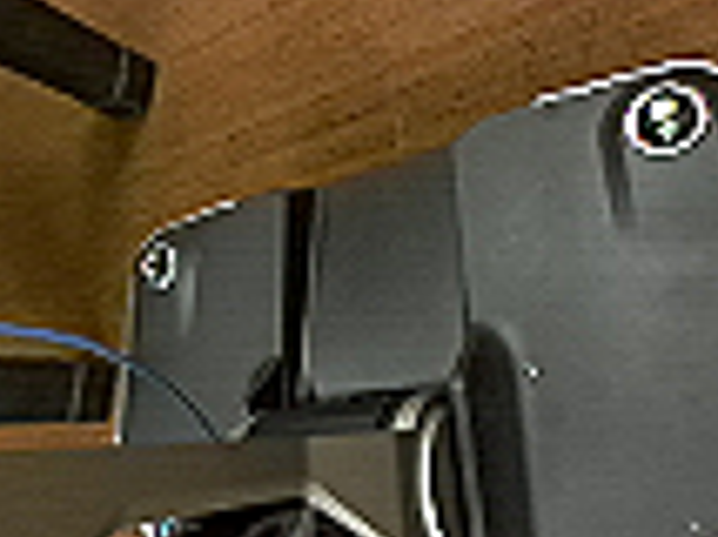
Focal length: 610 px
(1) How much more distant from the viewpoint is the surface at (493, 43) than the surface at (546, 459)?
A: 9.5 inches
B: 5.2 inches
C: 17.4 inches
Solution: A
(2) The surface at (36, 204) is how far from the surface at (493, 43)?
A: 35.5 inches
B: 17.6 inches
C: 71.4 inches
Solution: A
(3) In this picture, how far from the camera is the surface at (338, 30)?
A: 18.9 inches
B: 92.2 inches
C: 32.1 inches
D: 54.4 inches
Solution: C
